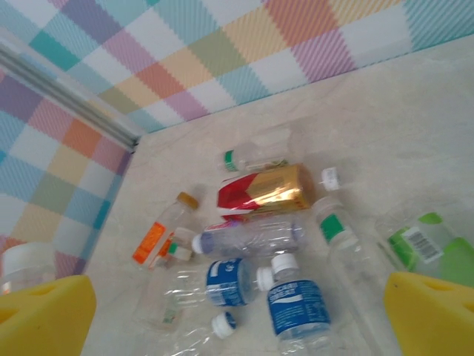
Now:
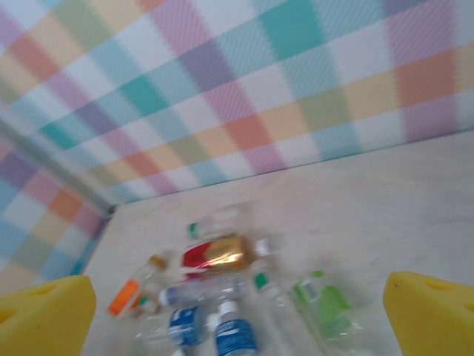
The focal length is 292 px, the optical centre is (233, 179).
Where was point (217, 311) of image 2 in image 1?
[268, 265]
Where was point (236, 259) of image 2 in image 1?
[292, 197]
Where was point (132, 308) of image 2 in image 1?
[161, 255]
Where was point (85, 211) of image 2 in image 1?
[105, 144]
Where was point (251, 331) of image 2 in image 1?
[320, 297]
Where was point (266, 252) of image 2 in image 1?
[336, 186]
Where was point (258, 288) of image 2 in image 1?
[327, 235]
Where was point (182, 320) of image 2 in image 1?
[222, 278]
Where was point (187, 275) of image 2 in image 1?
[225, 218]
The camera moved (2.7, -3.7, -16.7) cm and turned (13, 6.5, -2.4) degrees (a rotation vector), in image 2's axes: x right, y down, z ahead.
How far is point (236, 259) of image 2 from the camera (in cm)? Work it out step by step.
Same point in image 1: (292, 197)
Lens distortion: small
With the camera's turn undone = (292, 197) rotated by (-13, -6.5, 2.4) degrees = (258, 267)
Shift in x = 258 - 236 = 22 px
Pixels from centre = 258 - 233 = 25 px
Depth = (focal length × move right - pixels from centre × move ahead) / shift = (292 × 2.7 - 25 × (-16.7)) / 22 = (788.4 - (-417.5)) / 22 = 1205.9 / 22 = 54.8 cm
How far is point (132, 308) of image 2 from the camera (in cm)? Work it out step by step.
Same point in image 1: (161, 255)
Lens distortion: small
With the camera's turn undone = (161, 255) rotated by (-13, -6.5, 2.4) degrees = (111, 332)
Shift in y = 332 - 308 = 24 px
Pixels from centre = 332 - 179 = 153 px
Depth = (focal length × move down - pixels from centre × move ahead) / shift = (292 × (-3.7) - 153 × (-16.7)) / 24 = (-1080.4 - (-2555.1)) / 24 = 1474.7 / 24 = 61.4 cm
